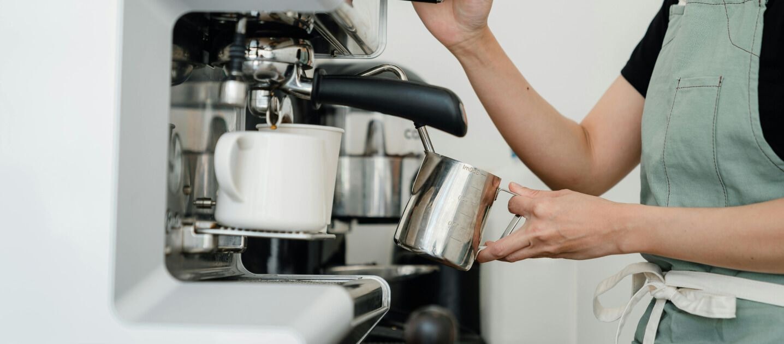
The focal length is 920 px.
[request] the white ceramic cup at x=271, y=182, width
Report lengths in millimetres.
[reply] That'd be about 102 millimetres.
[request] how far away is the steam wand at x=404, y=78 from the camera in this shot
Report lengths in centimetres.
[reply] That's 92.0 centimetres.
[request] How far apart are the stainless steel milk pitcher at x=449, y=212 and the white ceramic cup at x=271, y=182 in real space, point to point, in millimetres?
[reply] It's about 237 millimetres.
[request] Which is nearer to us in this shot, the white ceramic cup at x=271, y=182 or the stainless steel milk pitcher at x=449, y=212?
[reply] The white ceramic cup is closer to the camera.
